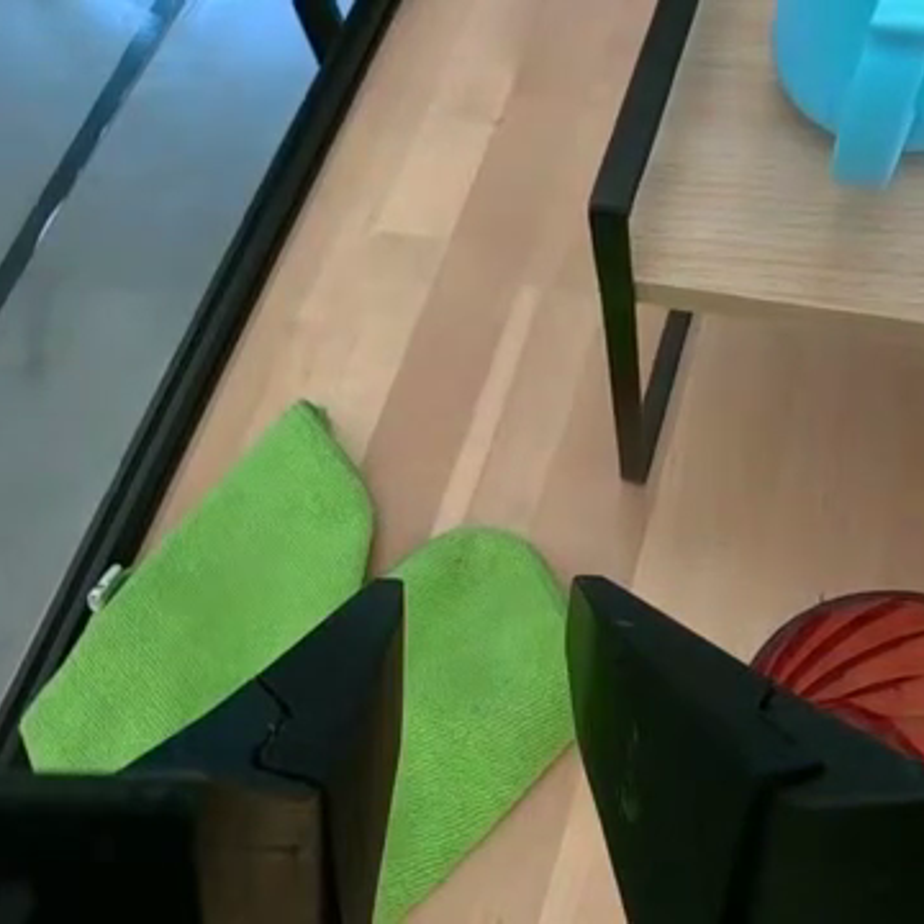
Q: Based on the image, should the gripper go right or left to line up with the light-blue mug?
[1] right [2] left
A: 1
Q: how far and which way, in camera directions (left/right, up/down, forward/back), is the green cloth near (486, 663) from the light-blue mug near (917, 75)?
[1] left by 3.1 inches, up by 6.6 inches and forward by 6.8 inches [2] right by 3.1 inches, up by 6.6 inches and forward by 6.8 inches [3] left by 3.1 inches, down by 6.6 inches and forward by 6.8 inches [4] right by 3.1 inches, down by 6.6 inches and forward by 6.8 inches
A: 3
